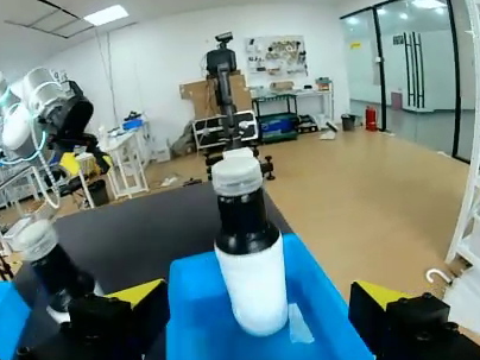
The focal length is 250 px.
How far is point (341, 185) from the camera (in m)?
2.346
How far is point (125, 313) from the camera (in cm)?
6.9
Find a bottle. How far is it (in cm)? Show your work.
Position in the image: (248, 242)
Opposite edges: (215, 251), (281, 235)
Span in the image = sqrt((281 - 215)**2 + (251 - 235)**2) = 68 px
Physical span ~ 6.0 cm
Distance = focal length * physical span / span in the image = 250 * 6.0 / 68 = 22.1 cm
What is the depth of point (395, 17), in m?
2.790
